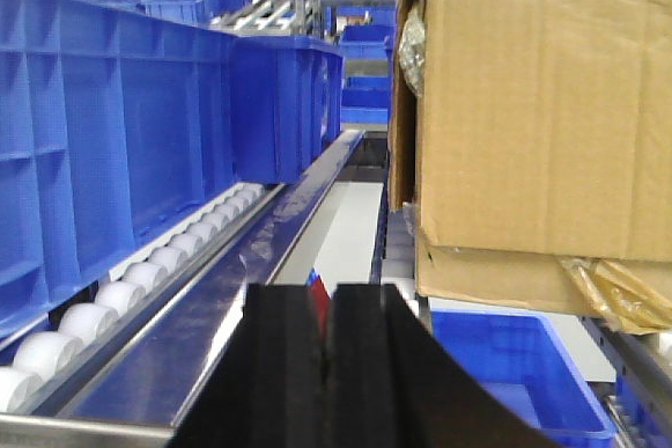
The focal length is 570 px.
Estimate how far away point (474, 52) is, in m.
0.32
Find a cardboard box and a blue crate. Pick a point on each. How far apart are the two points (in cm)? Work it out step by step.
Cardboard box: at (548, 131), depth: about 31.2 cm
Blue crate: at (287, 79), depth: about 65.7 cm
Offset across the image: about 18.0 cm
Depth offset = 65.7 - 31.2 = 34.5 cm
Straight-line distance = sqrt(offset across the image^2 + depth offset^2) = sqrt(18.0^2 + 34.5^2) = 38.9 cm
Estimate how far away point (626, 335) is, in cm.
33.7
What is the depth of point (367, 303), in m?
0.10
